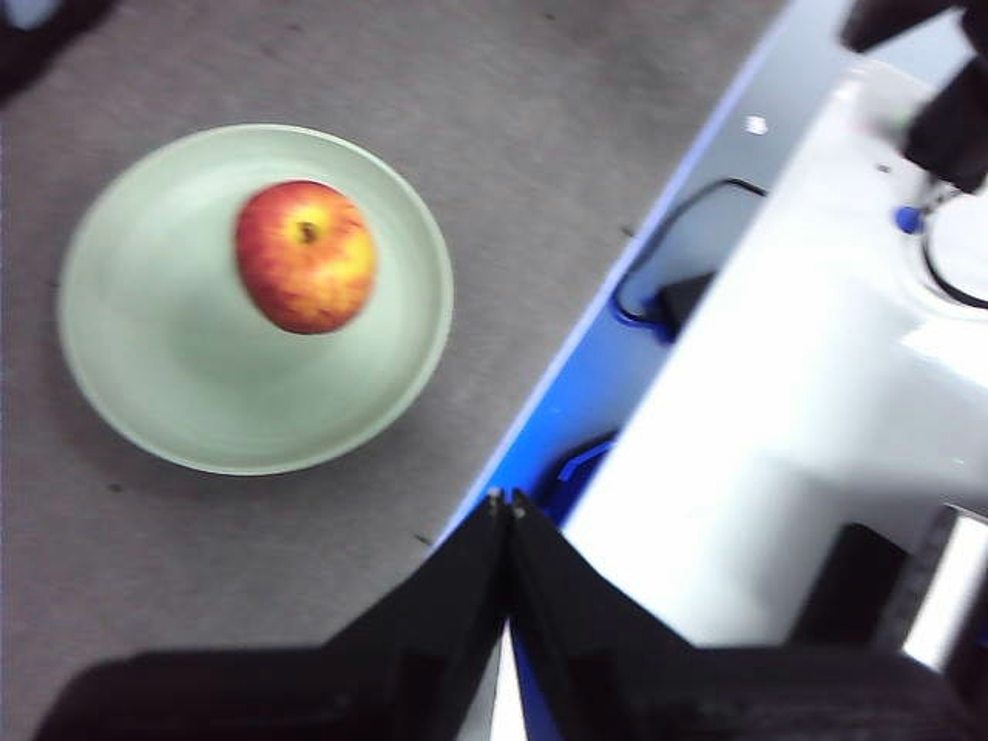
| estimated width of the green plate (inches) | 7.9 |
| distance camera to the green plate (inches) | 15.0 |
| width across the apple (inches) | 2.6 |
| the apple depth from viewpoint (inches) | 13.2 |
